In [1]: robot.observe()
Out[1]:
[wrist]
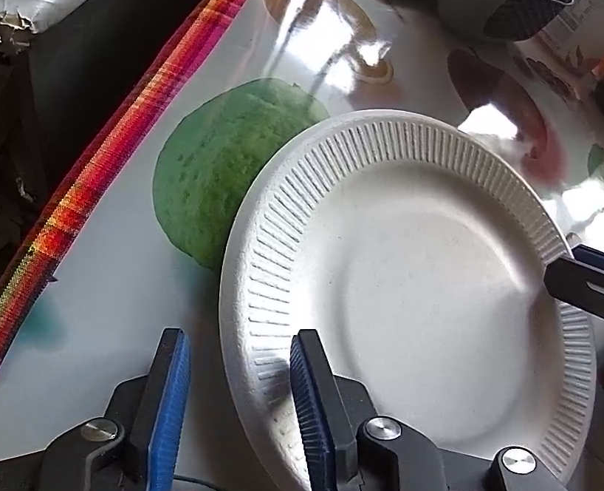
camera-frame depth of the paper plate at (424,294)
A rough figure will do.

0.17 m

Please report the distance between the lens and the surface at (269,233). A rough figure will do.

0.14 m

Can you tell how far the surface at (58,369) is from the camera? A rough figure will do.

0.11 m

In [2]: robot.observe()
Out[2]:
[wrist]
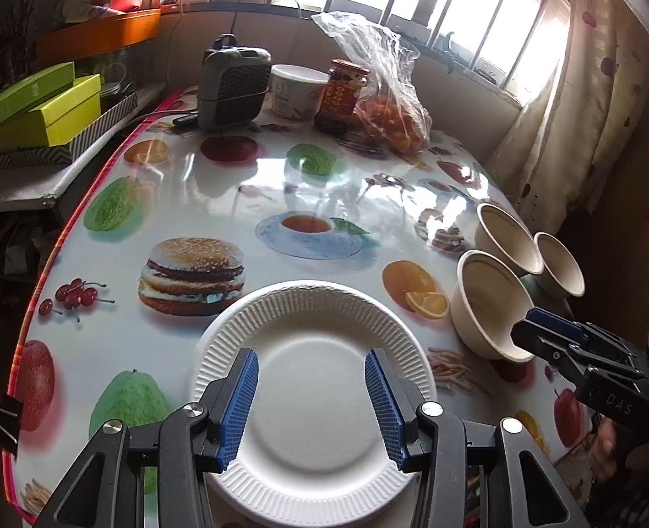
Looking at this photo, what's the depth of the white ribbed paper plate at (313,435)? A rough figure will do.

0.17 m

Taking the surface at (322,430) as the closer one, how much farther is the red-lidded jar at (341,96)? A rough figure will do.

0.24 m

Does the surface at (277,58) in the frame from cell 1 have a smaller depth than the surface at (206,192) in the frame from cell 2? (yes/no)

Yes

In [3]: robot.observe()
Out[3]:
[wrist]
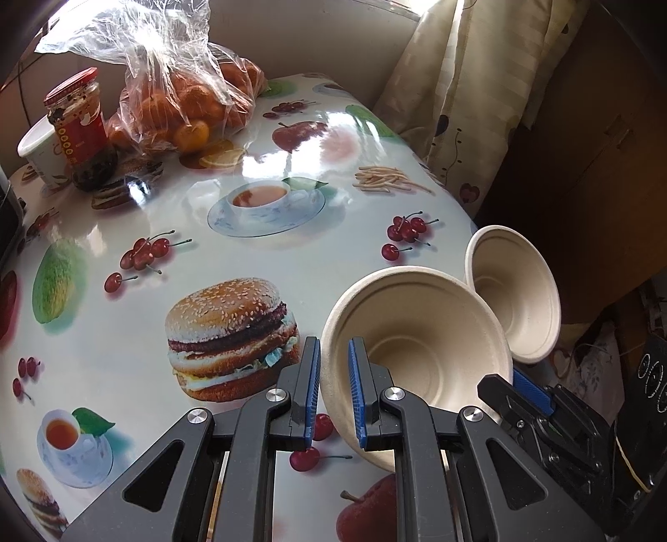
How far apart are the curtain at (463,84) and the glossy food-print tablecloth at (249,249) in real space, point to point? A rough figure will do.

0.42 m

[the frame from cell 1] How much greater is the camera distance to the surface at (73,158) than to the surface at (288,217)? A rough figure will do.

0.20 m

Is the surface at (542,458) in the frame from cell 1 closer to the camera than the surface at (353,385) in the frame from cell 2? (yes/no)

Yes

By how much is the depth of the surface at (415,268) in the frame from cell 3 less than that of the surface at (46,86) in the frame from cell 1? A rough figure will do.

0.08 m

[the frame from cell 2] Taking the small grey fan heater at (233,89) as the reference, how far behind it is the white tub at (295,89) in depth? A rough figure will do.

0.09 m

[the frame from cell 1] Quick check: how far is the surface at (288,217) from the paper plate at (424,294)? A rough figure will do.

0.06 m

